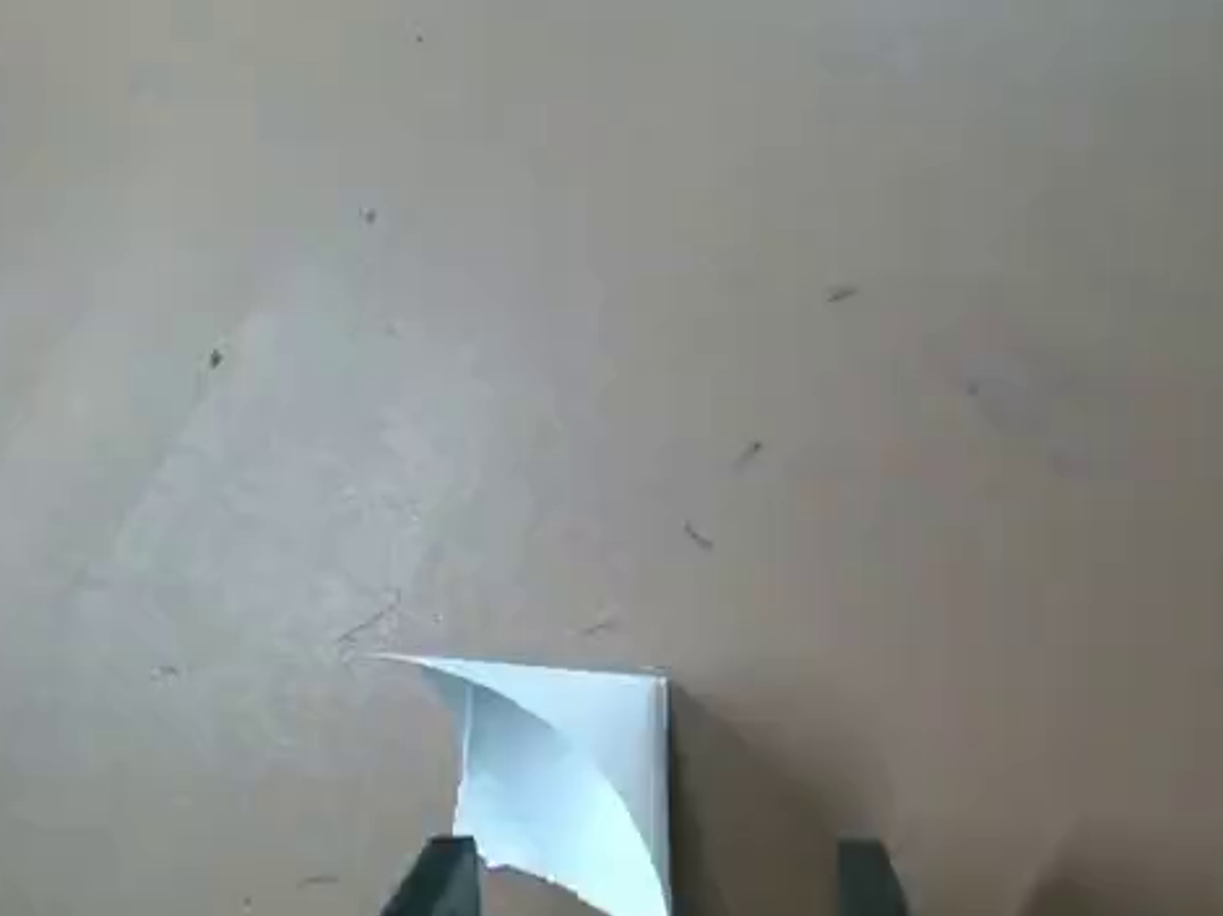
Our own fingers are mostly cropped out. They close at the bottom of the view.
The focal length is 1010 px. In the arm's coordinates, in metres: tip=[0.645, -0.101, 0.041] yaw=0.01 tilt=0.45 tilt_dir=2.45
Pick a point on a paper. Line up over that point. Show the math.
Paper: at (604, 834)
Spot straight below the gripper: (734, 847)
Gap right in the picture ~ -0.023 m
Gap up in the picture ~ 0.002 m
Picture right, in the arm's axes = (cos(yaw), sin(yaw)) = (cos(0.01), sin(0.01)) = (1.000, 0.010)
Picture up, in the arm's axes = (-sin(yaw), cos(yaw)) = (-0.010, 1.000)
Move = gap right * picture right + gap up * picture up = -0.023 * (1.000, 0.010) + 0.002 * (-0.010, 1.000) = (-0.023, 0.002) m
New position = tip + move = (0.645, -0.101) + (-0.023, 0.002) = (0.622, -0.099) m
Length of the move = sqrt((-0.023)**2 + 0.002**2) = 0.023 m
Lined up to begin with (within 0.02 m)? 0.023 >= 0.02, so no
